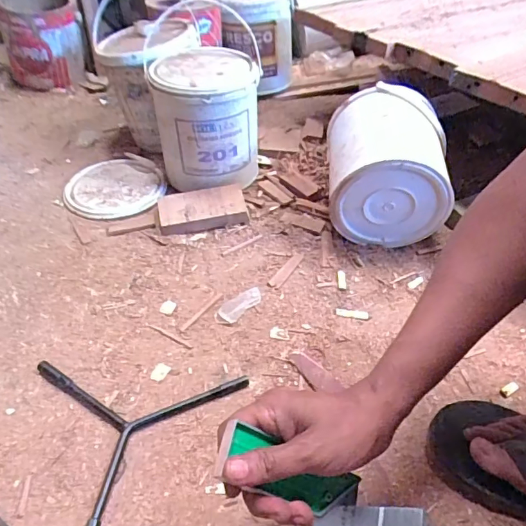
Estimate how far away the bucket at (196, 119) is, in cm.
79.1
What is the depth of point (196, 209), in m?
0.748
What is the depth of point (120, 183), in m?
0.822
